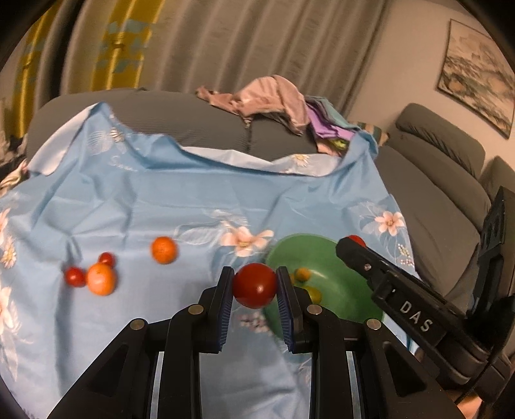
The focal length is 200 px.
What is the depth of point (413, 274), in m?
0.44
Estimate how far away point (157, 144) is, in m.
0.43
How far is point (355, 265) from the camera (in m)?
0.13
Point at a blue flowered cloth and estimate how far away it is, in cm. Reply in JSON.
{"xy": [160, 200], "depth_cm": 38.7}
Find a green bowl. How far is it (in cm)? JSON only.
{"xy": [338, 296], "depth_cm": 32.9}
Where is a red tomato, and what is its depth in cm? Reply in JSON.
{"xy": [254, 285], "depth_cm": 10.6}
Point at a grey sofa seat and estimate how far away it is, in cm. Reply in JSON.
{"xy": [200, 119], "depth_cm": 50.5}
